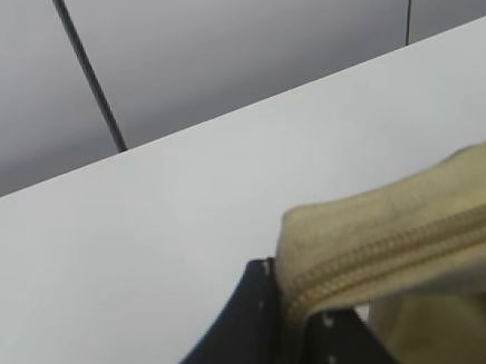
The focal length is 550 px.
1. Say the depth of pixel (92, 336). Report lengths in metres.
Looks like 0.360 metres.
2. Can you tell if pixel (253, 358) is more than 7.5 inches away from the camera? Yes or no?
no
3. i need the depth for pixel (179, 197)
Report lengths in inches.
Depth: 17.0 inches.
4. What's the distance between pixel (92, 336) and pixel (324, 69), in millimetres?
My estimate is 378 millimetres.
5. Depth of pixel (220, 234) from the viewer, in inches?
Approximately 15.7 inches.
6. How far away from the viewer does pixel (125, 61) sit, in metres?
0.506 metres.
